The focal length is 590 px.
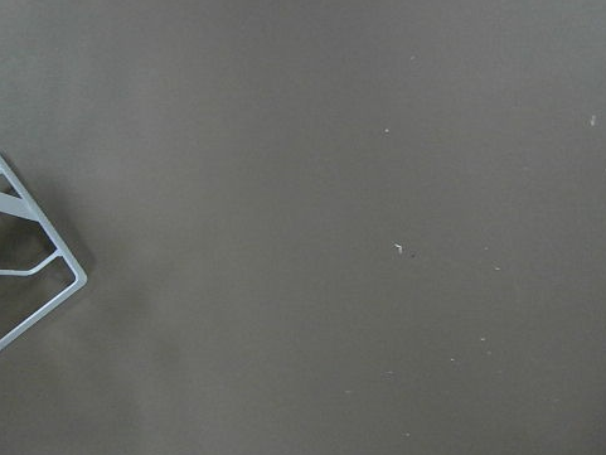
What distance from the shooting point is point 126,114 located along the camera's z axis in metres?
0.423

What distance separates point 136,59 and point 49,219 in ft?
0.425

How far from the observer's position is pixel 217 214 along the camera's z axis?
411 mm

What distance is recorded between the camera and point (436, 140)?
41.3 cm

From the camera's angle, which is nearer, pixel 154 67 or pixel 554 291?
pixel 554 291

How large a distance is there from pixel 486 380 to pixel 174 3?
0.348m

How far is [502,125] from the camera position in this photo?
1.354 ft

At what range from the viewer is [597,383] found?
39.0 centimetres

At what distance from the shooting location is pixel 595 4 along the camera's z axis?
1.384ft

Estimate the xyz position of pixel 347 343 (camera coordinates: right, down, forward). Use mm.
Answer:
(30, 79, 398)

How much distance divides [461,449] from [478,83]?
25.3 centimetres

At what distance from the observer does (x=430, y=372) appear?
0.394 meters

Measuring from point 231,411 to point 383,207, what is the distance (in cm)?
17.3

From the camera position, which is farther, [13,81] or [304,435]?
[13,81]

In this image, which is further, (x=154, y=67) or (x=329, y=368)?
(x=154, y=67)

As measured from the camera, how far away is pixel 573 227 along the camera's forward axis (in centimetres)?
40.2

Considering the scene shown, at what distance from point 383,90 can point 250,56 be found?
0.327ft

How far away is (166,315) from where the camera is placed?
1.324ft

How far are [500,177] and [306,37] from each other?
0.563 feet

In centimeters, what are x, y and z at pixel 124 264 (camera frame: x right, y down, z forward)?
(-12.3, 2.5, 40.9)

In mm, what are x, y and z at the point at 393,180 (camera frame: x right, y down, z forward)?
(64, -33, 410)
